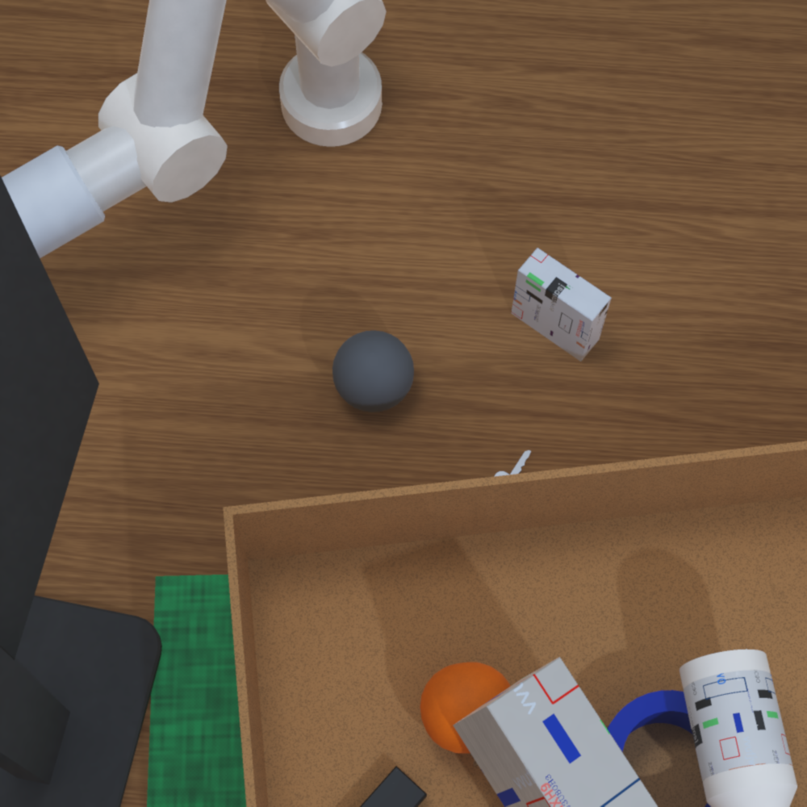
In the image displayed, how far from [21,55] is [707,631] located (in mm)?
800

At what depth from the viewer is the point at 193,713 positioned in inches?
44.68

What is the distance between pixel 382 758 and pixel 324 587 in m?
0.141

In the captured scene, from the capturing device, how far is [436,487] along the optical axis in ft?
3.539

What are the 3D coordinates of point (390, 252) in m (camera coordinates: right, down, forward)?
(-0.012, -0.131, 1.288)

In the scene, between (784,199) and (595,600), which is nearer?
(595,600)

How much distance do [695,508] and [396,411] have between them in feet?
0.840

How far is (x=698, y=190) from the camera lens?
1.313 m

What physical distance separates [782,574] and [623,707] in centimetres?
16.9

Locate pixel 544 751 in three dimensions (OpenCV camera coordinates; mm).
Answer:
(94, 233, 991)

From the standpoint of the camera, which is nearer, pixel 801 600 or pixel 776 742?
pixel 776 742

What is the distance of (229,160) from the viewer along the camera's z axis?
132.3 centimetres

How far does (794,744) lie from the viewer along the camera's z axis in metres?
1.124

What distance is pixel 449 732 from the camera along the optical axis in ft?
3.509

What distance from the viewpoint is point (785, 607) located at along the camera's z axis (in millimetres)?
1165

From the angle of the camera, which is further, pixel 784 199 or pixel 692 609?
pixel 784 199

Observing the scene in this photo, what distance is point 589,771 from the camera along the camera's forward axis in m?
0.995
